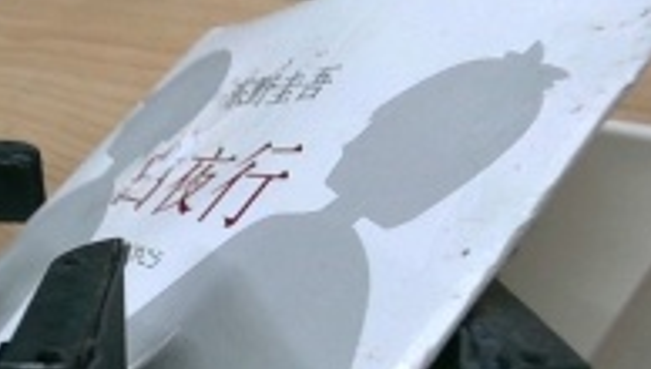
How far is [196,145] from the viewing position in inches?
6.57

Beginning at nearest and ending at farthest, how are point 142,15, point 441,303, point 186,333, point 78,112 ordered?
point 441,303, point 186,333, point 78,112, point 142,15

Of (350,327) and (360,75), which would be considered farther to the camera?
(360,75)

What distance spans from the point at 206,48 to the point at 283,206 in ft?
0.37

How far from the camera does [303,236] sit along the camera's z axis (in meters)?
0.10

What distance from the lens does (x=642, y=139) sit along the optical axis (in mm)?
156

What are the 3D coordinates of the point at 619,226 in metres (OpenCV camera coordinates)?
(0.053, 0.008, 0.144)

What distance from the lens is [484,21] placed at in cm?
10.7

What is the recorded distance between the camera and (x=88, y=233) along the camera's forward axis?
0.17 m

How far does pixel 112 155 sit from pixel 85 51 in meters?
0.17

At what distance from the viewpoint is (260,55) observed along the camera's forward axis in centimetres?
18.1

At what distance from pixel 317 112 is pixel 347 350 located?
58 millimetres

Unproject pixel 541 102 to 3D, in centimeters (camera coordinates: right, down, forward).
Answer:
(2.3, -0.9, 8.7)

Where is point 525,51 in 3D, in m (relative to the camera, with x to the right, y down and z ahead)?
(0.024, -0.016, 0.096)

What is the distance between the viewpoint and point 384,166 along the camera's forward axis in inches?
3.87

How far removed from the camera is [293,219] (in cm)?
10.4

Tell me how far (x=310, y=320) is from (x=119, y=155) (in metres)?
0.12

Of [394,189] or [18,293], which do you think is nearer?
[394,189]

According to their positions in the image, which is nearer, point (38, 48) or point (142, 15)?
point (142, 15)

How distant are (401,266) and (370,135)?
0.088 feet

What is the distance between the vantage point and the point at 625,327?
13.1 cm

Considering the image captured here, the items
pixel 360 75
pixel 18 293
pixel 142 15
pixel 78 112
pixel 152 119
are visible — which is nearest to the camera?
pixel 360 75
